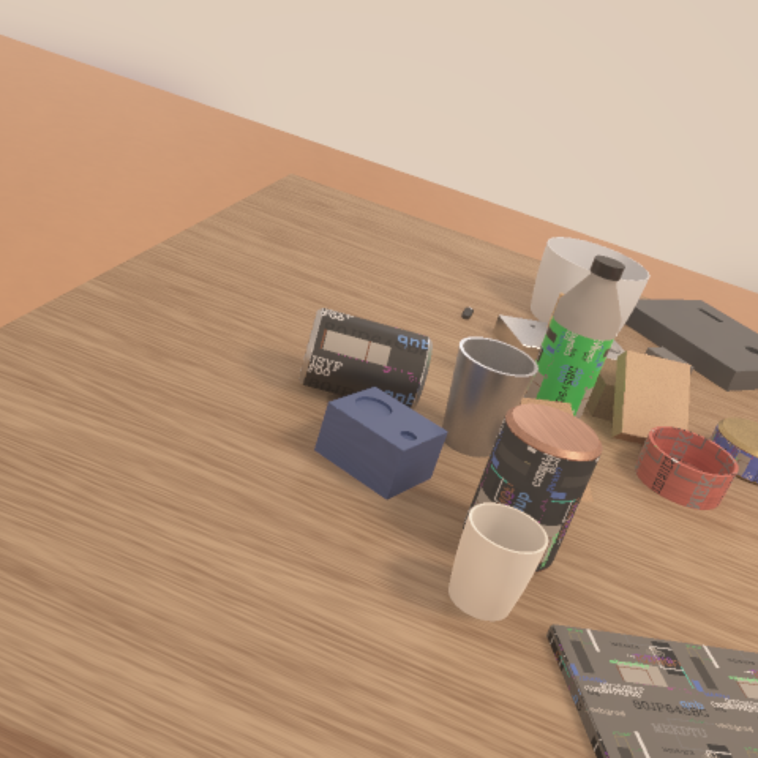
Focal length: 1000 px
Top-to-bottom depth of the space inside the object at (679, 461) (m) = 0.03
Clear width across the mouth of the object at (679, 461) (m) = 0.08
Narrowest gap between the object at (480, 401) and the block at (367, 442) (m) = 0.06
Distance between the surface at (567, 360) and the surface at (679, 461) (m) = 0.15
